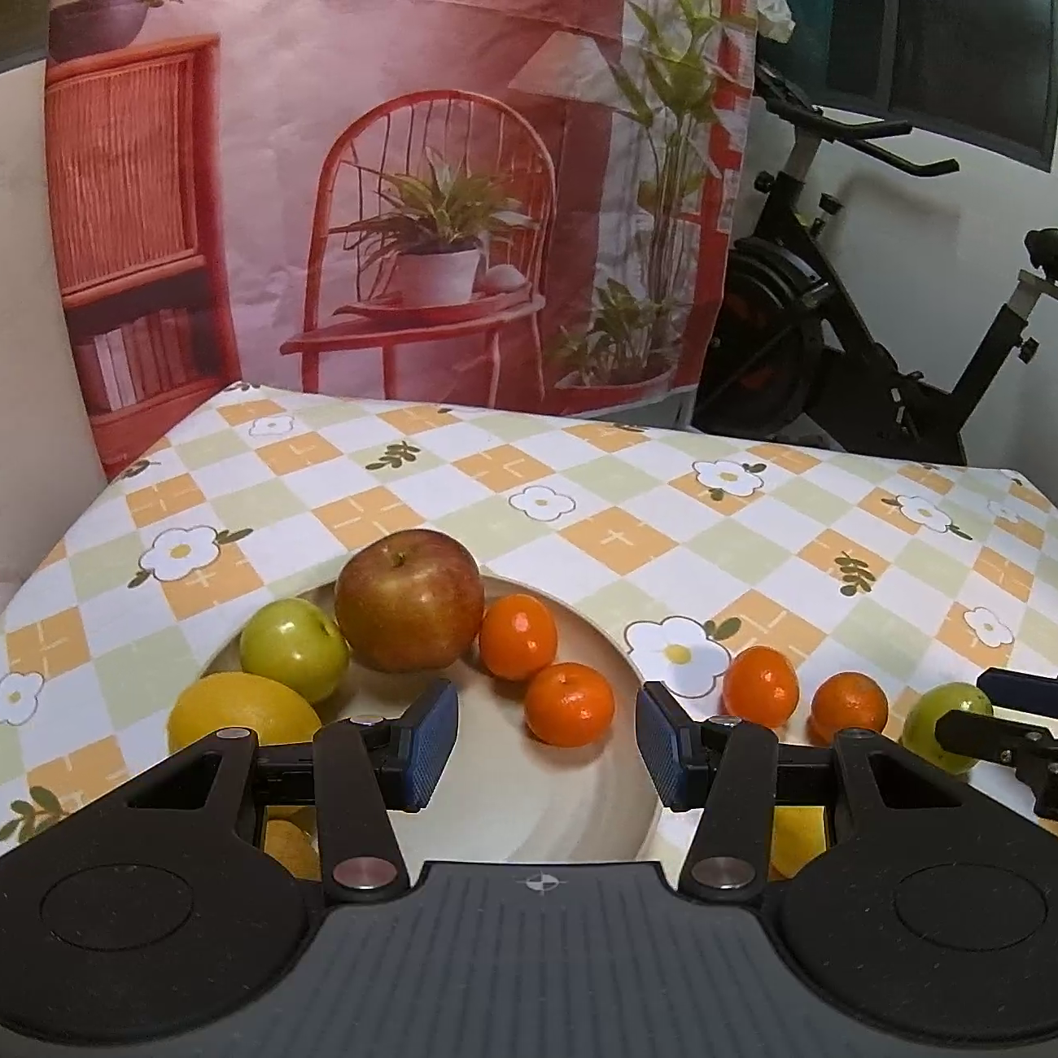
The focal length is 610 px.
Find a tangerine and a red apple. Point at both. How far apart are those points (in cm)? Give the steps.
Tangerine: pixel (566, 699), depth ≈ 23.7 cm
Red apple: pixel (408, 596), depth ≈ 23.8 cm
Offset in the image plane ≈ 7.5 cm
Depth offset = 23.8 - 23.7 = 0.1 cm
Distance = √(offset in the image plane² + depth offset²) = √(7.5² + 0.1²) = 7.5 cm
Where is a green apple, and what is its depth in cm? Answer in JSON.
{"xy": [291, 644], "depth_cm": 22.8}
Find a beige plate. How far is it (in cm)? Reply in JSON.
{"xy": [517, 798], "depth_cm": 22.5}
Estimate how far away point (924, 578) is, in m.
0.368
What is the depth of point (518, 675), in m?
0.259
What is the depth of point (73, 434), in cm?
77.3
